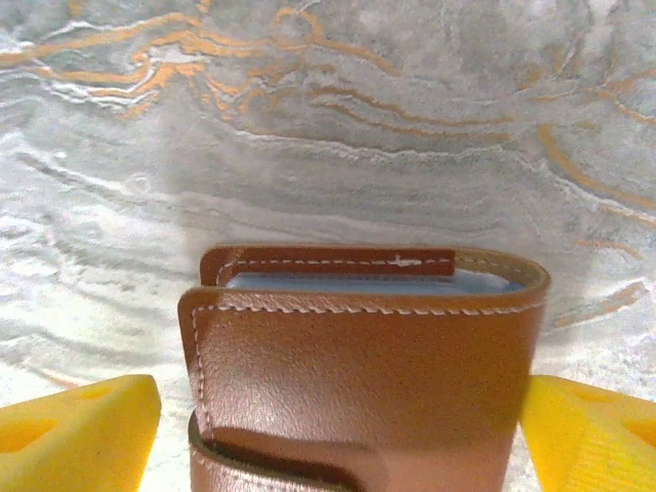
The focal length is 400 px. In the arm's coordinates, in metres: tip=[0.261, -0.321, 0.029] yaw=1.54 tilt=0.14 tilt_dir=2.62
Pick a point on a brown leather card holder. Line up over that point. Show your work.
Brown leather card holder: at (359, 379)
Where the gripper would land: (338, 397)
Error right in the image ≈ 0.004 m
Error up in the image ≈ 0.012 m
Image right, in the arm's axes = (cos(yaw), sin(yaw)) = (cos(1.54), sin(1.54)) = (0.031, 1.000)
Image up, in the arm's axes = (-sin(yaw), cos(yaw)) = (-1.000, 0.031)
Move = error right × image right + error up × image up = 0.004 × (0.031, 1.000) + 0.012 × (-1.000, 0.031) = (-0.012, 0.004) m
Target = tip + move = (0.261, -0.321) + (-0.012, 0.004) = (0.249, -0.317) m
Length of the move = √((-0.012)² + 0.004²) = 0.013 m
Lined up before moving (within 0.02 m)? 0.013 < 0.02, so yes
